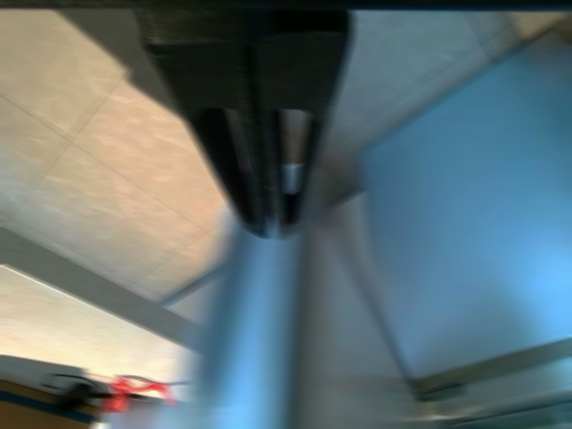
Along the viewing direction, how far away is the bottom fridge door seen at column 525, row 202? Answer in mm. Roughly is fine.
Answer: around 725 millimeters
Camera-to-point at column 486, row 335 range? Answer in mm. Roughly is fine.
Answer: around 643 millimeters
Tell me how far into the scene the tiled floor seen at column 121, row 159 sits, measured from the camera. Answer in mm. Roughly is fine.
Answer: around 1429 millimeters
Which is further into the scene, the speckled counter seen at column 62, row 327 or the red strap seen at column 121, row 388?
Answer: the red strap
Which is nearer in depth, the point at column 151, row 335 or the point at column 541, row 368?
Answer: the point at column 151, row 335
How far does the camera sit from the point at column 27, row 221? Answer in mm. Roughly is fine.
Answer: around 1709 millimeters
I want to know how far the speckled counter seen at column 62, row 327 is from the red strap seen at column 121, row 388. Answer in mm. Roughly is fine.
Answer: around 176 millimeters
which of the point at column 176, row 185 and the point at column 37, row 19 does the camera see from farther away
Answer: the point at column 176, row 185
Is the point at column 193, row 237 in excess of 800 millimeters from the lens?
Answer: yes
